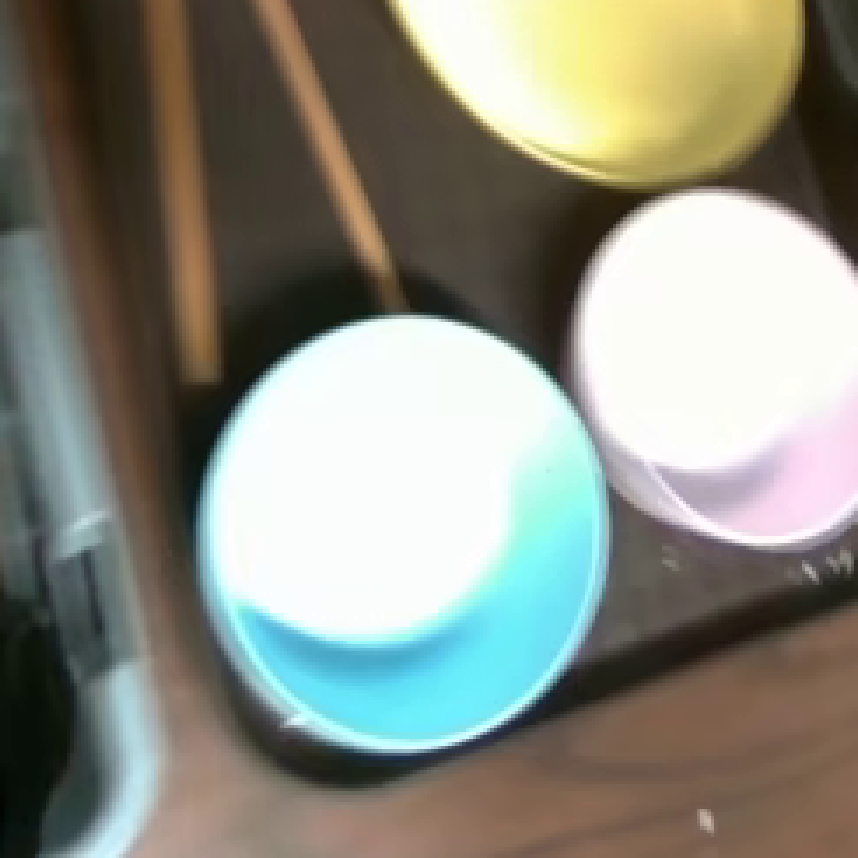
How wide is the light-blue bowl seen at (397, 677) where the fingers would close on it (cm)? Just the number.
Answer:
11.9
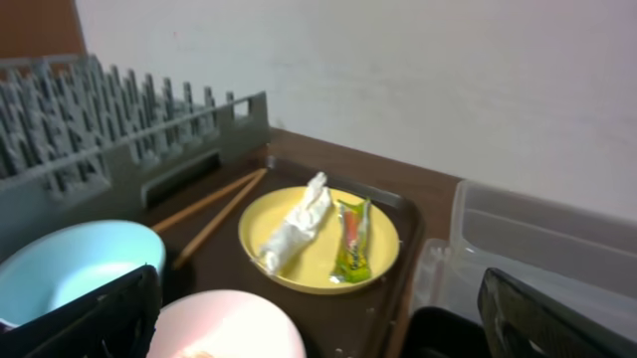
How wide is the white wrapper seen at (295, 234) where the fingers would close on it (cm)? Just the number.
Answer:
4.6
